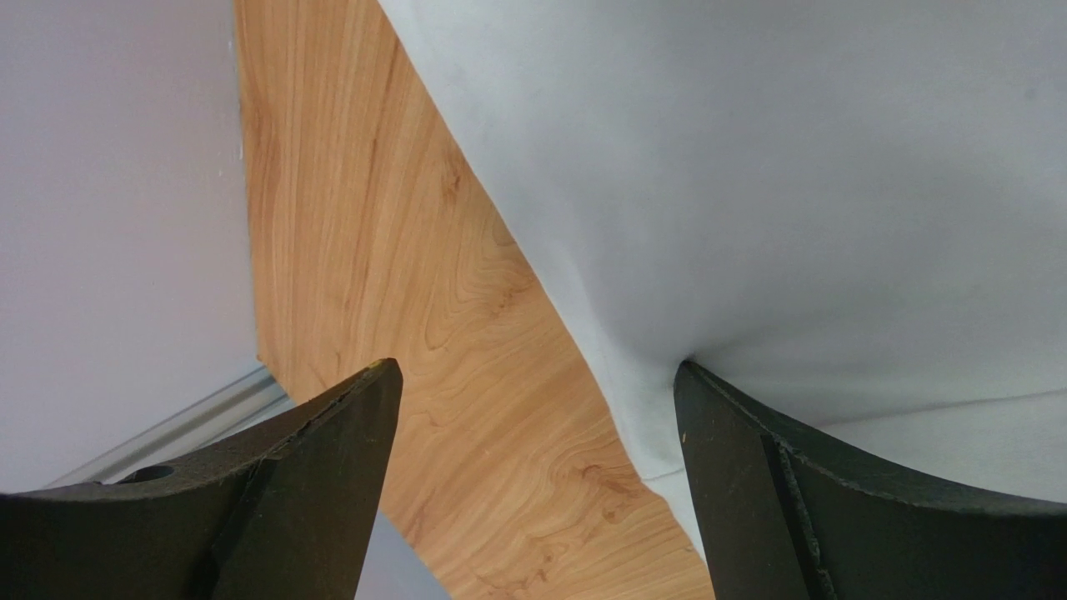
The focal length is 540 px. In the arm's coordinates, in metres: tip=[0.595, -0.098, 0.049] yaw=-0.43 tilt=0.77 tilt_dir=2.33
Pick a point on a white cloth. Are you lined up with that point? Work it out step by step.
White cloth: pixel (768, 165)
Where the gripper would land if lowered straight down: (590, 335)
Gap right in the image ≈ 0.039 m
Gap up in the image ≈ 0.062 m
Image right, in the arm's axes = (cos(yaw), sin(yaw)) = (cos(-0.43), sin(-0.43)) = (0.909, -0.417)
Image up, in the arm's axes = (-sin(yaw), cos(yaw)) = (0.417, 0.909)
Move = gap right · image right + gap up · image up = 0.039 · (0.909, -0.417) + 0.062 · (0.417, 0.909) = (0.061, 0.040) m
Goal = tip + move = (0.595, -0.098) + (0.061, 0.040) = (0.656, -0.058) m
Distance to move = √(0.061² + 0.040²) = 0.073 m
Lined up (within 0.02 m)? 0.073 ≥ 0.02, so no
